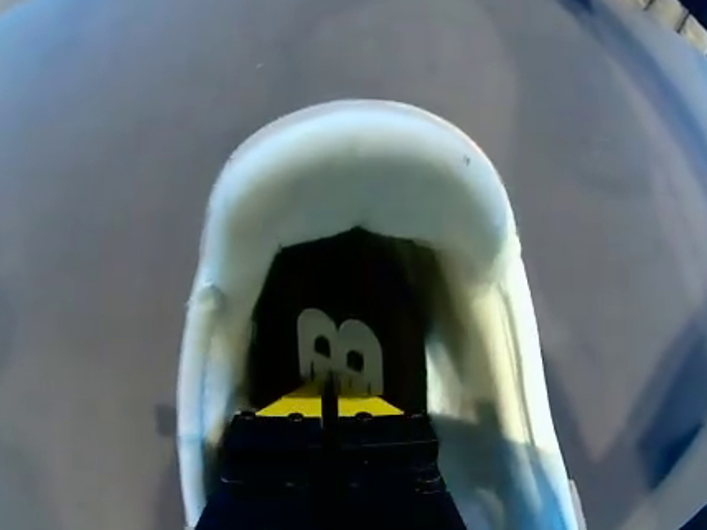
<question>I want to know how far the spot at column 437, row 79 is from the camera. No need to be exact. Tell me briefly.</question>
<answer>Along the camera's viewing axis, the spot at column 437, row 79 is 18 cm out.</answer>
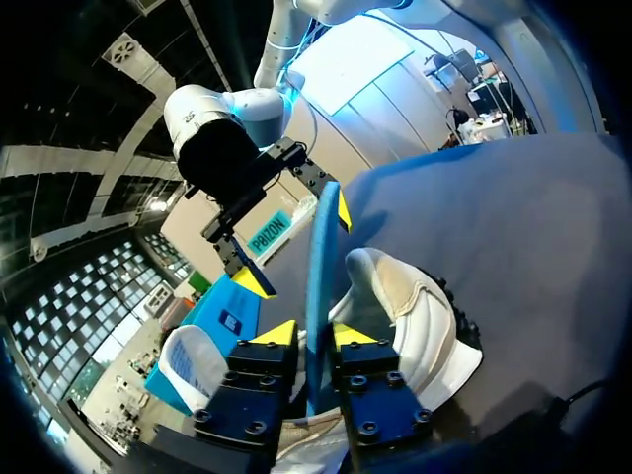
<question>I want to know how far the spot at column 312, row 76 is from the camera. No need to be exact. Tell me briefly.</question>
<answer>Along the camera's viewing axis, the spot at column 312, row 76 is 145 cm out.</answer>
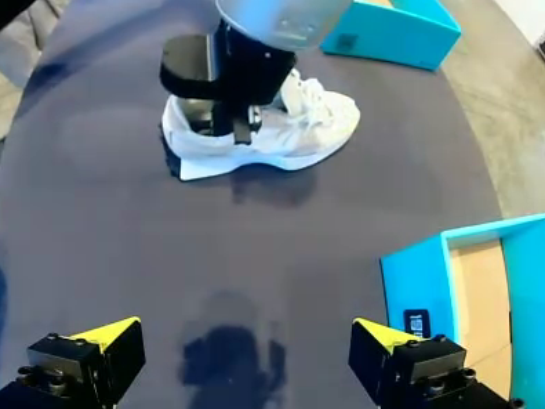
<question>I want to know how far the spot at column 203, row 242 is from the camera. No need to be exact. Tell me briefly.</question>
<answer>Along the camera's viewing axis, the spot at column 203, row 242 is 37 cm out.</answer>
